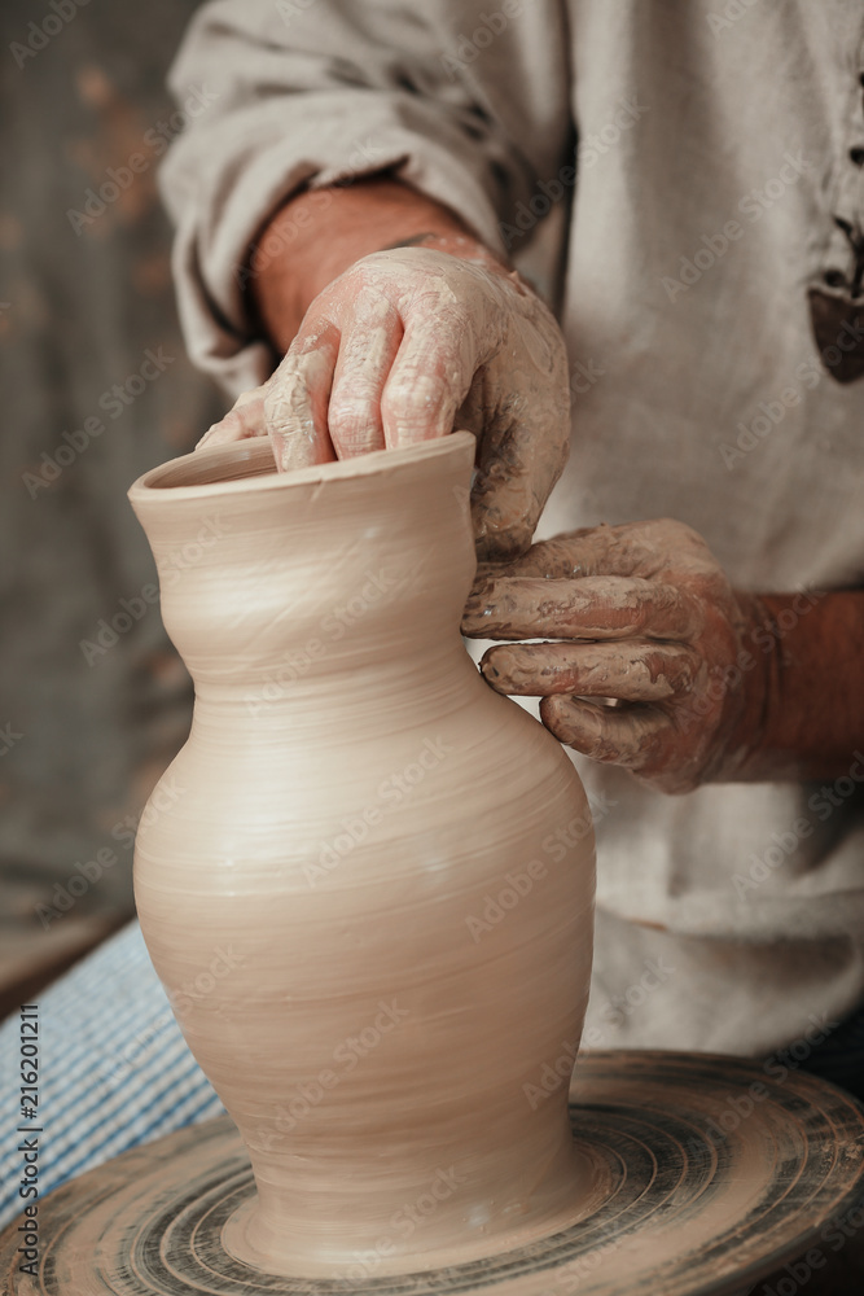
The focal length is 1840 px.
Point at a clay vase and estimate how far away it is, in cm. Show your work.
Position in the image: (363, 867)
Edge pixels: (266, 446), (421, 1269)
Size in the image = √((421 - 266)² + (1269 - 446)²) = 837 px
Actual size ≈ 28.5 cm
Distance = focal length · actual size / size in the image = 1840 · 28.5 / 837 = 62.7 cm
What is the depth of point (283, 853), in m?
0.609
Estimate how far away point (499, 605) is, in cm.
66.5
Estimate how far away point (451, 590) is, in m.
0.642
